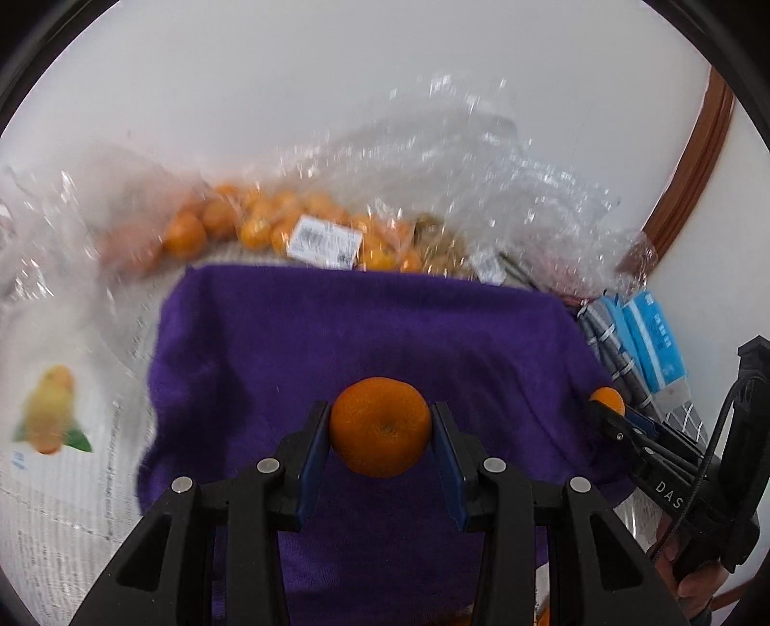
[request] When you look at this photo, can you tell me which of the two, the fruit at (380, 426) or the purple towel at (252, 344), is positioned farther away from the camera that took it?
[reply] The purple towel
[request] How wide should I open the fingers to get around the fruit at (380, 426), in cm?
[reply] Approx. 3.8 cm
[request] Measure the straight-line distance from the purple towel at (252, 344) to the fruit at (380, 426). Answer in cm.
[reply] Approx. 11.1 cm
